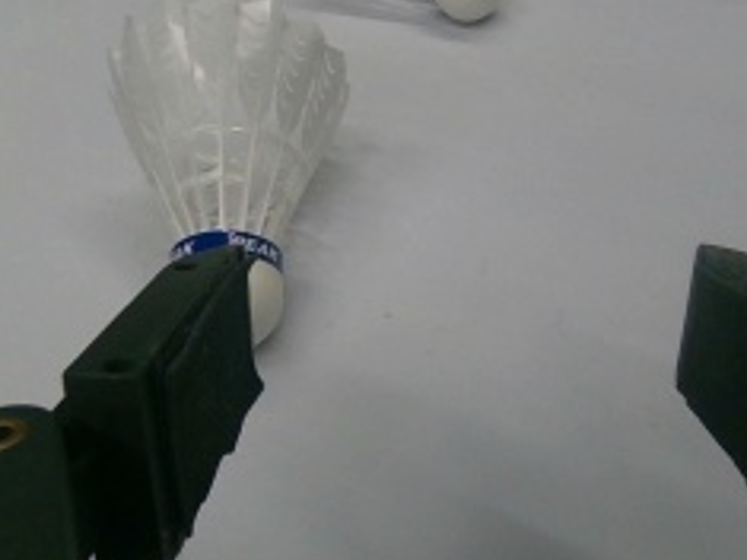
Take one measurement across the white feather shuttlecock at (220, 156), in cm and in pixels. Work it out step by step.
Actual size ≈ 4.6 cm
Edges: (125, 128), (307, 183)
Apparent size = √((307 − 125)² + (183 − 128)²) = 190 px
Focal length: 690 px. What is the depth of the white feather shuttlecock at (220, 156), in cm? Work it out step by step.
Distance from the camera = focal length × actual size / apparent size = 690 × 4.6 / 190 = 16.7 cm
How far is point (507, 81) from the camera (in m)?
0.229
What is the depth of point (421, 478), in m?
0.138
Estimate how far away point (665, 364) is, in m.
0.150
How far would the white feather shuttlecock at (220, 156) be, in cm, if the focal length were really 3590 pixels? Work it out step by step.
Distance from the camera = focal length × actual size / apparent size = 3590 × 4.6 / 190 = 86.9 cm
